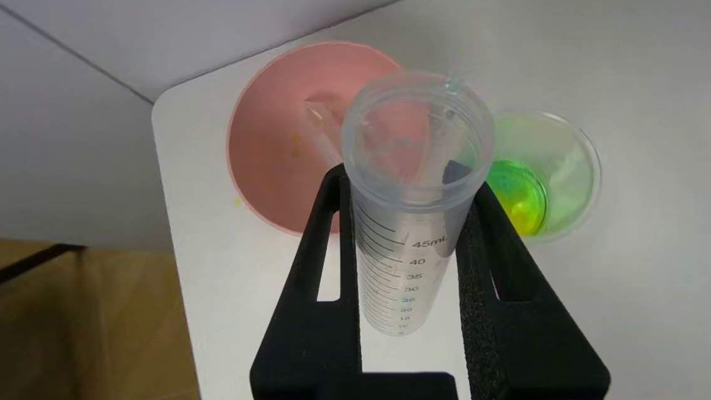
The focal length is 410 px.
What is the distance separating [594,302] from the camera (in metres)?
0.315

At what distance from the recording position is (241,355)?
35.5 centimetres

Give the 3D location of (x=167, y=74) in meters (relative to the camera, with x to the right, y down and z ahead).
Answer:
(-0.180, -0.120, 0.390)

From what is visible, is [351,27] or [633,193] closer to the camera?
[633,193]

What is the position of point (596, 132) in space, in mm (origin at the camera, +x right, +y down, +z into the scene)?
(208, -58, 340)

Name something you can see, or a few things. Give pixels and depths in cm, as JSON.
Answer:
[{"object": "pink bowl", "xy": [270, 150], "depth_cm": 34.6}]

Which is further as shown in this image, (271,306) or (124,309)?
(124,309)

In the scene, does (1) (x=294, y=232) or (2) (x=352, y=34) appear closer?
(1) (x=294, y=232)

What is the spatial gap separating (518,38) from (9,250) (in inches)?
61.44

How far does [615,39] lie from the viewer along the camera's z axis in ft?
1.148

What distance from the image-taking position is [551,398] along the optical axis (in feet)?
0.209

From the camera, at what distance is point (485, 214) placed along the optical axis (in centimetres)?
10.3

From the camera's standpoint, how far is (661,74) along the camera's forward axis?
33.8cm

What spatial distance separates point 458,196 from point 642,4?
0.390 meters

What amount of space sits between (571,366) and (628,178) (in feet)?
1.080

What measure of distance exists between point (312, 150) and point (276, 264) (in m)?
0.108

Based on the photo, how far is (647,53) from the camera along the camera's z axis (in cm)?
34.3

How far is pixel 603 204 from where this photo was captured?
0.329 meters
